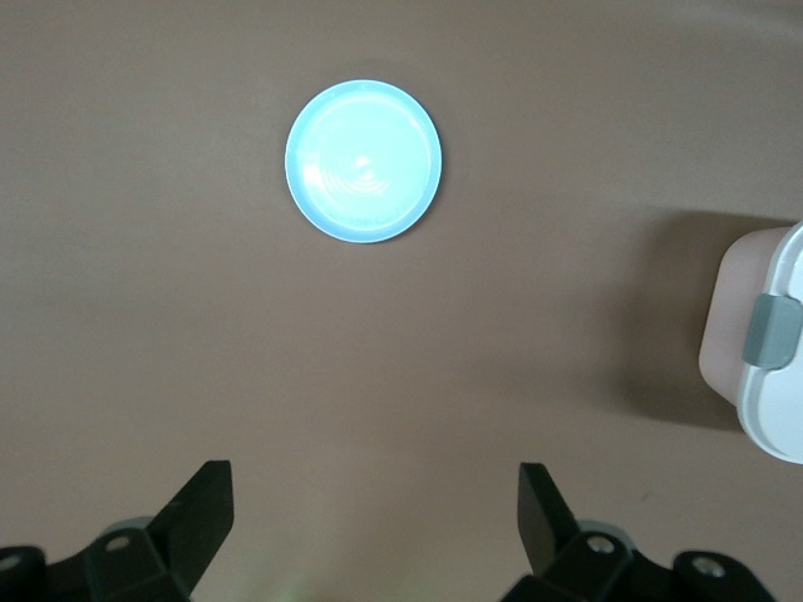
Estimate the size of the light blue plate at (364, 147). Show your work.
Physical size ≈ 18.6 cm
Edges: (363, 80), (363, 242)
Size in pixels = 242 - 80 = 162 px
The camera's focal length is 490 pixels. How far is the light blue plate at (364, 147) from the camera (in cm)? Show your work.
Depth = focal length * physical size / size in pixels = 490 * 18.6 / 162 = 56.3 cm
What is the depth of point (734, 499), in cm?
61.1
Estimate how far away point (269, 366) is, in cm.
63.5
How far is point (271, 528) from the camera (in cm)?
67.3
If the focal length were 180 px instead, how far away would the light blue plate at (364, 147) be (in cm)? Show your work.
Depth = focal length * physical size / size in pixels = 180 * 18.6 / 162 = 20.7 cm
